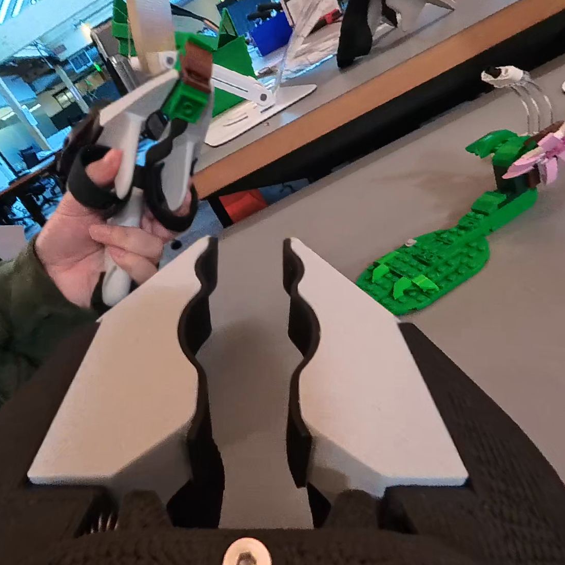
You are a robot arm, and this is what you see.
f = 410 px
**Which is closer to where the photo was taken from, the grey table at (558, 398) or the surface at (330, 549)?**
The nearer to the camera, of the grey table at (558, 398) and the surface at (330, 549), is the surface at (330, 549).

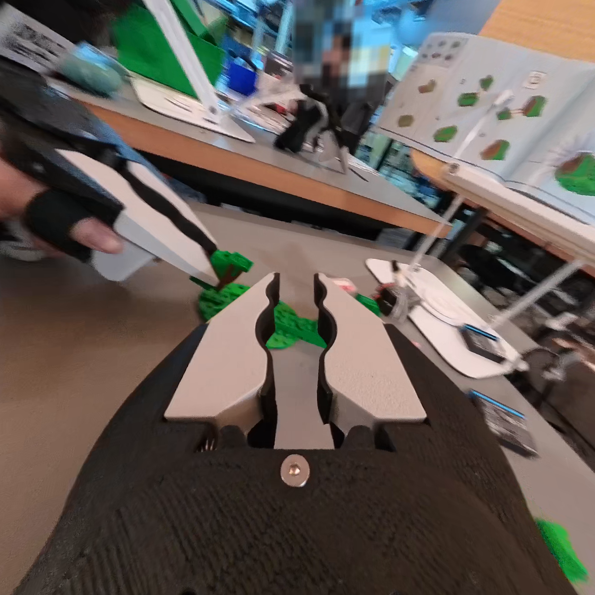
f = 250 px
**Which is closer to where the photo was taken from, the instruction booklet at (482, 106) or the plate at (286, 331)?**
The nearer to the camera, of the instruction booklet at (482, 106) and the plate at (286, 331), is the plate.

